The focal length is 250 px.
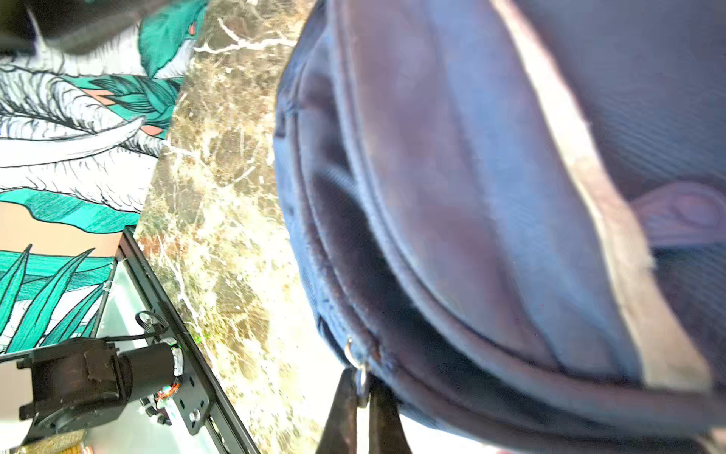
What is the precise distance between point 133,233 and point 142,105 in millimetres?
235

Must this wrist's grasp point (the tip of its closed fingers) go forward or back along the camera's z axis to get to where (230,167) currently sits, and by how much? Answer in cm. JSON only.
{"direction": "forward", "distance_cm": 26.9}

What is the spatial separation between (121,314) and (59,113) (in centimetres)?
34.0

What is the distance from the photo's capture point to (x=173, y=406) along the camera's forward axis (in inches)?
15.39

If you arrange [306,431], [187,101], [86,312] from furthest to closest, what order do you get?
[86,312] > [187,101] > [306,431]

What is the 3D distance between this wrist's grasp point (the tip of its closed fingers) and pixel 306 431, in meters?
0.229

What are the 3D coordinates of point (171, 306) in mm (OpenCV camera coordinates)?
(-311, 111, 418)

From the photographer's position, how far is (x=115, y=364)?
1.028 ft

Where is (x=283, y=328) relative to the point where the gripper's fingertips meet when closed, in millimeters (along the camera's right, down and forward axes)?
(-87, 51, 197)

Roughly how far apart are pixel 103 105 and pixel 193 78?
0.154m

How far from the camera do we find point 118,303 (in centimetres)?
51.5

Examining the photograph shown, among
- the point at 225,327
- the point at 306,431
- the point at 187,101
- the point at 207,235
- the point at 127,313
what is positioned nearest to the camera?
the point at 306,431

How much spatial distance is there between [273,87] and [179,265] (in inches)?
11.85

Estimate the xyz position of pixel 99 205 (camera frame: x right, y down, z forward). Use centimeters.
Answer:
(-49.8, -5.2, 48.4)

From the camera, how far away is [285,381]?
0.285m

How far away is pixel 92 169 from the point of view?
0.453m

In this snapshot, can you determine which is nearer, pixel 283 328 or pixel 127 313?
pixel 283 328

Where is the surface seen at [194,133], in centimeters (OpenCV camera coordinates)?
(-27.2, -15.5, 41.8)

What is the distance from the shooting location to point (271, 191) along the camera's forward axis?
317mm

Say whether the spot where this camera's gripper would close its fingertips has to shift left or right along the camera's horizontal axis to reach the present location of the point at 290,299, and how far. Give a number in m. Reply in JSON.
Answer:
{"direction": "left", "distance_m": 0.077}

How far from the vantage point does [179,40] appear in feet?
1.496

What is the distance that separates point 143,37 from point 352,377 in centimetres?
60.5

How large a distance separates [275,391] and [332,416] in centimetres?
26.9

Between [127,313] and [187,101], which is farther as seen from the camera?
[127,313]

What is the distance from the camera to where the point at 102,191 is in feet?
1.567

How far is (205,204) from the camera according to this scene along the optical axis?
1.273 feet

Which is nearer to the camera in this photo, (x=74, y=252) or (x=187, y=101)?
(x=187, y=101)
